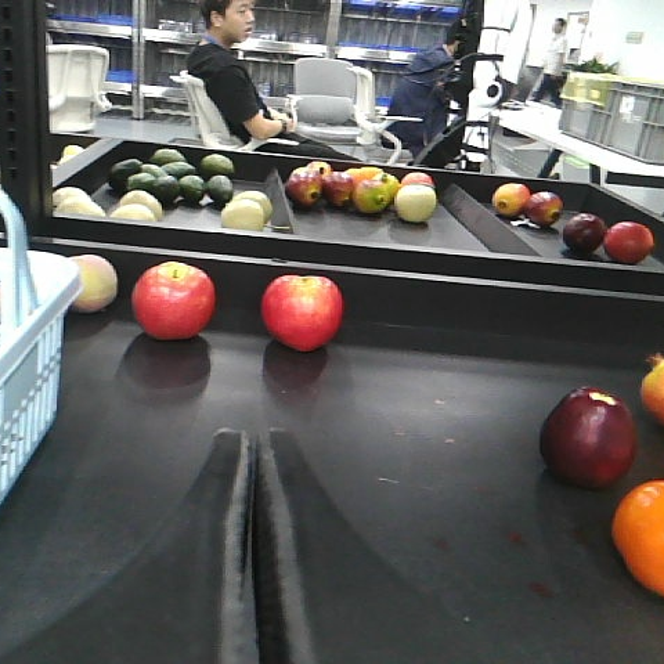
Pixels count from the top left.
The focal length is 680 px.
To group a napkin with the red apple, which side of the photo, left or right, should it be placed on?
Left.

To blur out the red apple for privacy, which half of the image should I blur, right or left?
Left.

